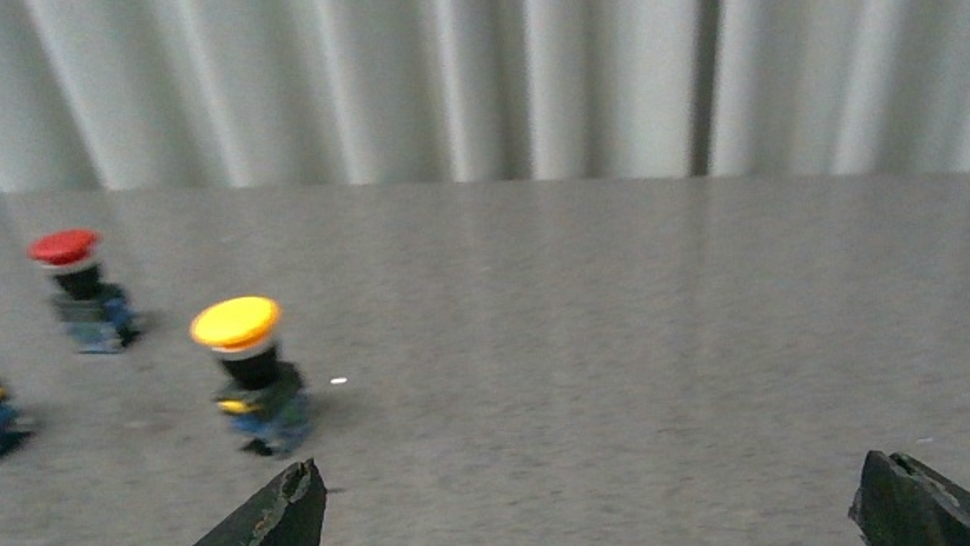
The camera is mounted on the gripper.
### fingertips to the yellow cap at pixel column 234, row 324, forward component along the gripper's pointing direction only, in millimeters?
It's 191mm.

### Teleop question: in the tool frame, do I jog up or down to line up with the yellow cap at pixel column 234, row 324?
Move the gripper down.

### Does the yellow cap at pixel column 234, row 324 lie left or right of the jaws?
I'd say left.

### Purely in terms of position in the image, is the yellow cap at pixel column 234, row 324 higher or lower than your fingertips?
In the image, the yellow cap at pixel column 234, row 324 appears higher than the fingertips.

